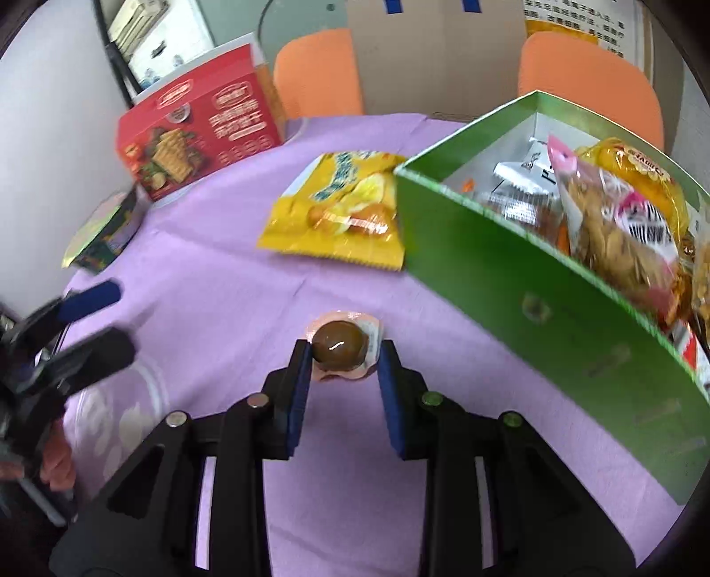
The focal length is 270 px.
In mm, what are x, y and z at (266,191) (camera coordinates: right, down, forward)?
(-73, -85, 248)

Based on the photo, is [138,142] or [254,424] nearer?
[254,424]

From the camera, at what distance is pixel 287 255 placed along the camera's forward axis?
0.187m

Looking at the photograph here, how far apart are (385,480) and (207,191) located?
0.329 m

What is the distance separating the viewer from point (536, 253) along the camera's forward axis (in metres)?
0.068

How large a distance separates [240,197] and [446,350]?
9.22 inches

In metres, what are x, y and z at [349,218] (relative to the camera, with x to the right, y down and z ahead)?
(0.004, -0.034, 0.151)

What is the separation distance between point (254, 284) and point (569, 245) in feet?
0.598

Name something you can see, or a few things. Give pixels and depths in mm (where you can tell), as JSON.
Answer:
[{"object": "clear pink pack", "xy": [341, 346]}, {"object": "yellow snack bag", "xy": [341, 208], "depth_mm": 155}, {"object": "round noodle bowl", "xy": [106, 231]}, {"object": "open green box", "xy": [532, 302], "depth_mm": 81}, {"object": "red cracker box", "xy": [200, 120], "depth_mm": 265}]

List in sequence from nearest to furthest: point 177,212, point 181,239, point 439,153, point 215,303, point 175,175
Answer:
1. point 439,153
2. point 215,303
3. point 181,239
4. point 177,212
5. point 175,175

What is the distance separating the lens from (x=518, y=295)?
86 mm

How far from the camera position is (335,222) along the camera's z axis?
0.502 ft

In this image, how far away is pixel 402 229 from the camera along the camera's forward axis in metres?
0.127

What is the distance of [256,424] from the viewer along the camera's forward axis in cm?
7.0

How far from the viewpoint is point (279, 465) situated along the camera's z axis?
0.106 m

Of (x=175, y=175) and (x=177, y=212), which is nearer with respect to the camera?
(x=177, y=212)

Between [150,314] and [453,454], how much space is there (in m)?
0.233

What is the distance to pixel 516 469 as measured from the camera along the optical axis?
0.045 metres
